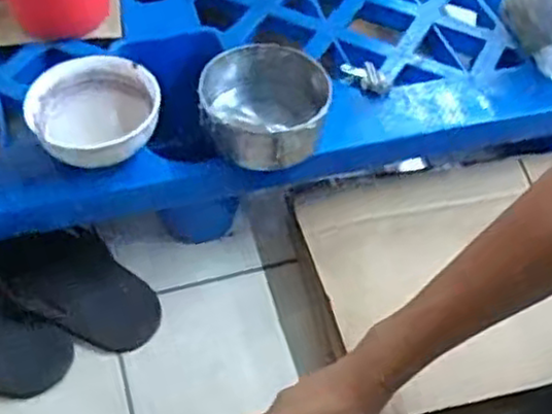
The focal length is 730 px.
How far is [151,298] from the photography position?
2.435ft

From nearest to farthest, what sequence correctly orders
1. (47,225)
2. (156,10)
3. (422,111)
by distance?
(47,225) → (422,111) → (156,10)

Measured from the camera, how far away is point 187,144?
0.77 metres

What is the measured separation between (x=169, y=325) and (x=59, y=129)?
224 mm

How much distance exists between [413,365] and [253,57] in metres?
0.34

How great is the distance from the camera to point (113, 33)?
2.650ft

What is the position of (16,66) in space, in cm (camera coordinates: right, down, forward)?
(-26.6, -14.4, 74.9)

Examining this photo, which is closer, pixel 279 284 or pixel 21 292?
pixel 21 292

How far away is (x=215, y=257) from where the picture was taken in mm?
781

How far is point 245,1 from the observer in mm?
843

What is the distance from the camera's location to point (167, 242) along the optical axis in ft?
2.56

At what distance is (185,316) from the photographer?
2.437 ft

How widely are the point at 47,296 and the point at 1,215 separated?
0.12 m

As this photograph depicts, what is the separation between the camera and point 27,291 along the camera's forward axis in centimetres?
70.7

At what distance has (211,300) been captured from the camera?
757 mm

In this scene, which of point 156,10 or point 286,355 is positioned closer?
point 286,355

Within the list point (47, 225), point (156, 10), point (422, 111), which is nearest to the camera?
point (47, 225)

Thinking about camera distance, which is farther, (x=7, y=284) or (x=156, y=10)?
(x=156, y=10)

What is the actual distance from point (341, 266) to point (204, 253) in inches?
6.08

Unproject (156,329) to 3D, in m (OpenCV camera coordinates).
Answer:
(-0.120, 0.122, 0.730)

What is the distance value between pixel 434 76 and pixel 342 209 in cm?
17.1

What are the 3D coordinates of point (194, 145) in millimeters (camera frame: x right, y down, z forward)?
(-87, -65, 775)

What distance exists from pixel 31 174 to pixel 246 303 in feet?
0.82
